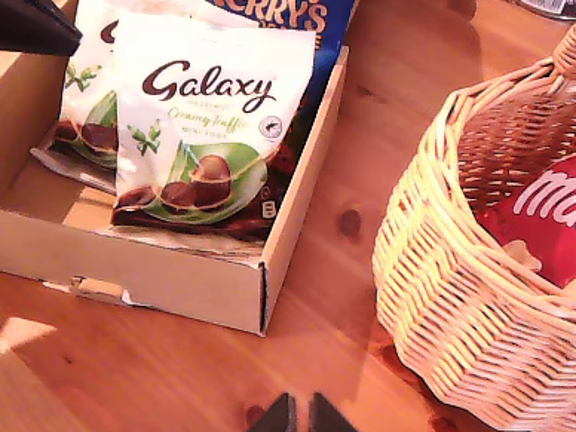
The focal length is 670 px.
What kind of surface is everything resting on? Everything is resting on a wooden surface with visible grain and knots.
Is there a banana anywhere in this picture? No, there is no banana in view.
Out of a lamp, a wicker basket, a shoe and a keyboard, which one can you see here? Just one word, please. Basket
Compute the depth of the basket at pixel (504, 346) in camera coordinates. Use cm. Reply in plain English. 28.3cm, roughly.
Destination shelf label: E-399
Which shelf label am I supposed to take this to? It should go to the shelf labelled E-399.
Length of the straight line joining the basket at pixel (504, 346) and the table at pixel (103, 419), in cm? Reply in plain English. Estimated: 20.5cm.
